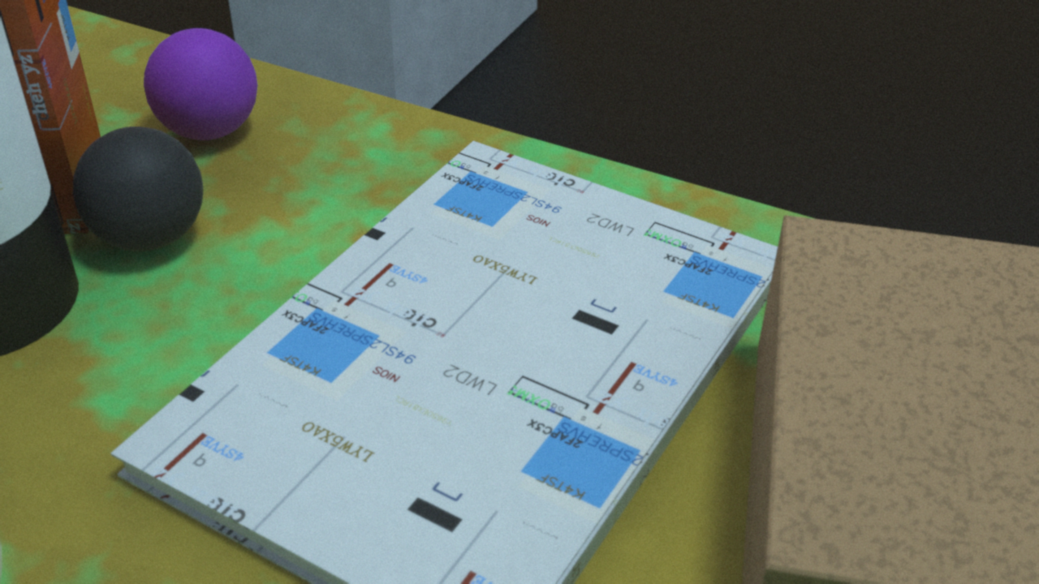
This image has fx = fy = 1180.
> Of the point at x=592, y=547 and the ball at x=200, y=84, is the latter farther from the camera? Yes or no?
Yes
> Give me the range from the camera to the point at x=914, y=465. Measure in inches. Number only.
10.8
> If I'm looking through this camera, how far away is the point at x=566, y=536 in inches? Number only.
12.2
